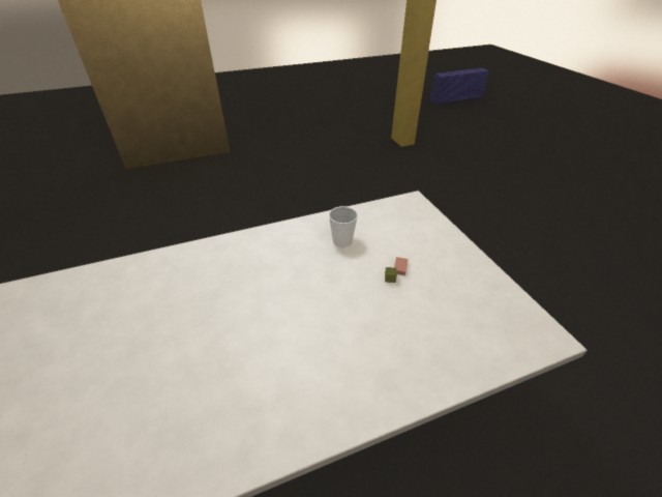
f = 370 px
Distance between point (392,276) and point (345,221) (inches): 9.9
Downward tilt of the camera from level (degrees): 41
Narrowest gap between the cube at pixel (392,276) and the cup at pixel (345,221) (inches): 6.1
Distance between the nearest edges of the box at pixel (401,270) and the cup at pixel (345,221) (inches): 5.9
